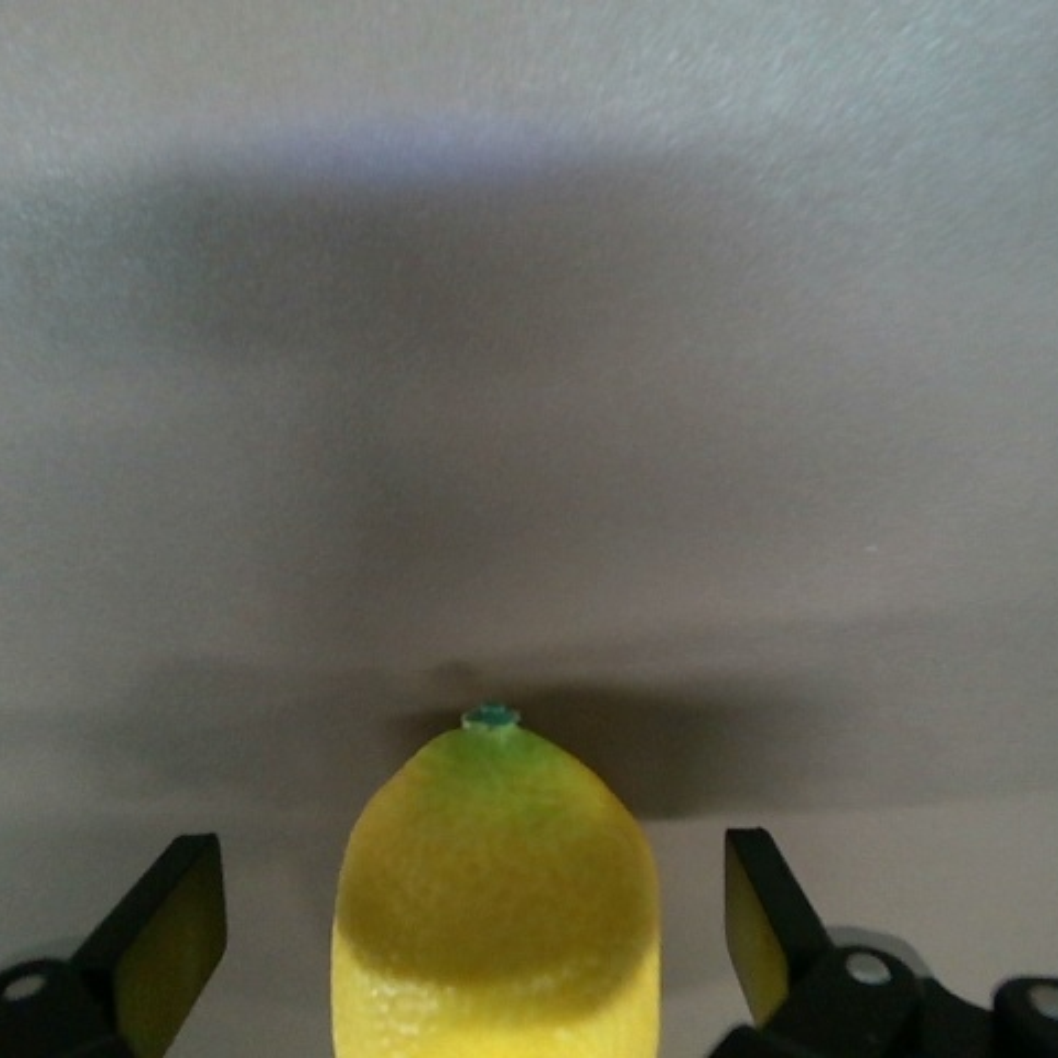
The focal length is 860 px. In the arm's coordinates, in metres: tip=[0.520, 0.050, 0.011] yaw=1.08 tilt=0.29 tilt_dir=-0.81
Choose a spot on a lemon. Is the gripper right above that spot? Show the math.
Lemon: at (494, 884)
Spot straight below the gripper: (476, 842)
Error right in the image ≈ 0.008 m
Error up in the image ≈ 0.018 m (as if seen from straight overhead; perspective puts the point's pixel below the landing spot)
Image right, in the arm's axes = (cos(yaw), sin(yaw)) = (cos(1.08), sin(1.08)) = (0.471, 0.882)
Image up, in the arm's axes = (-sin(yaw), cos(yaw)) = (-0.882, 0.471)
Move = error right × image right + error up × image up = 0.008 × (0.471, 0.882) + 0.018 × (-0.882, 0.471) = (-0.012, 0.016) m
Target = tip + move = (0.520, 0.050) + (-0.012, 0.016) = (0.508, 0.066) m
Length of the move = √((-0.012)² + 0.016²) = 0.02000 m
Lined up (within 0.02 m)? 0.02000 ≥ 0.02, so no
